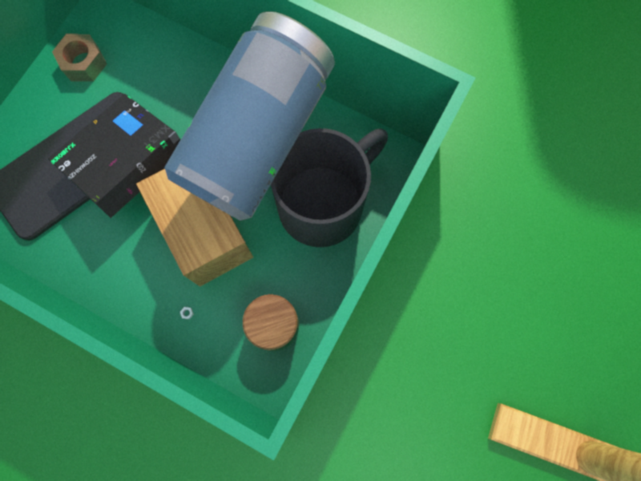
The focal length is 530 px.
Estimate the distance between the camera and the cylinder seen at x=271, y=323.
I'd say 16.6in.

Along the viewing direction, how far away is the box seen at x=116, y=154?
That's 17.6in.

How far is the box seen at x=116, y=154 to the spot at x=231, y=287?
Roughly 5.9in.

